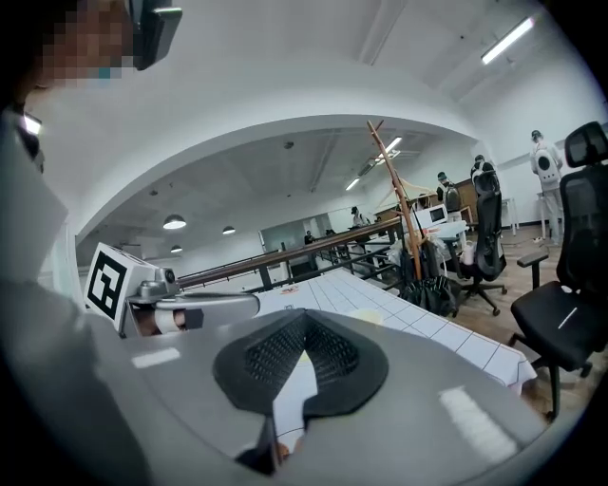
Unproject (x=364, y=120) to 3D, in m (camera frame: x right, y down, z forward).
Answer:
(0.639, -1.322, 1.240)

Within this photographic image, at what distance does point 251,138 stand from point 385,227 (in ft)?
4.923

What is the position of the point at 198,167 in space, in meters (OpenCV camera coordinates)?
(-2.585, -1.750, 2.754)

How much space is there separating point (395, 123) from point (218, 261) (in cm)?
610.1

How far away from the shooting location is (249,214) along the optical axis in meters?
5.066

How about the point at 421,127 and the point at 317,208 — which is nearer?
the point at 421,127

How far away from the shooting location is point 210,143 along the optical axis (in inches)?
40.79

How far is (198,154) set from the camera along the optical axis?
3.565 feet

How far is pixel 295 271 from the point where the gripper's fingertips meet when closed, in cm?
611.1

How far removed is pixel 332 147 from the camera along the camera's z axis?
358.9cm

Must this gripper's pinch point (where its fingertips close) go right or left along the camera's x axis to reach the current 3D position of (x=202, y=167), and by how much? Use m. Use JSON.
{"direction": "left", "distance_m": 2.483}

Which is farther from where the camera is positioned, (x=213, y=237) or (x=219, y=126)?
(x=213, y=237)

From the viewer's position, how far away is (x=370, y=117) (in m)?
1.196

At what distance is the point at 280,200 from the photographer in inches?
205.59

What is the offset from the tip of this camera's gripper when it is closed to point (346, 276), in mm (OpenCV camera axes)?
(247, 163, 719)

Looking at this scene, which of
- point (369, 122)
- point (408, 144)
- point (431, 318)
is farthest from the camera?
point (408, 144)

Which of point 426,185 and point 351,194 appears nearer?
point 426,185

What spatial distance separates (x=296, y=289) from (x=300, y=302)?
0.679 ft

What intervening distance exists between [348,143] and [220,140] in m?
3.682

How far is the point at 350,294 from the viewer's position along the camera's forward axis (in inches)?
22.70

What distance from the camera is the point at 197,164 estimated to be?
8.742 ft

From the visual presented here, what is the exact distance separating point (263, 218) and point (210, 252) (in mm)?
2419

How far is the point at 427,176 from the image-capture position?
3.343 metres

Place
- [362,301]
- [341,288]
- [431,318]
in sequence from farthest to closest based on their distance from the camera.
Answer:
[341,288]
[362,301]
[431,318]

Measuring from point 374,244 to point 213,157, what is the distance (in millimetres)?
3683

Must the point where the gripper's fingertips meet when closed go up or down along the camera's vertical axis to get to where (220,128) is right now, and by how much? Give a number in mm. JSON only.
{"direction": "up", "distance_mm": 1075}

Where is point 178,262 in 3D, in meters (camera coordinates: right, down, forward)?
(-5.167, 0.892, 4.657)
